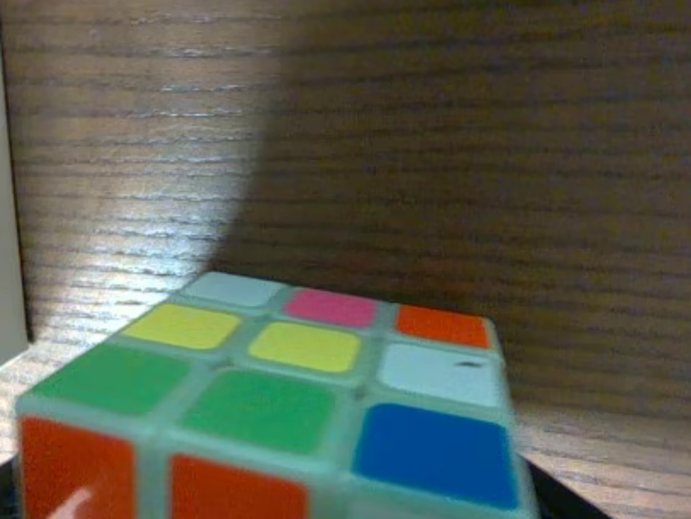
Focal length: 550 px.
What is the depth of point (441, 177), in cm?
9.7
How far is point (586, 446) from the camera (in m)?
0.104
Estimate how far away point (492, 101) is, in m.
0.092
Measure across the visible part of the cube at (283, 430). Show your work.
Real span ≈ 5.8 cm
Opposite edges: (19, 430), (513, 430)
Span in the image = 513 - 19 = 494 px
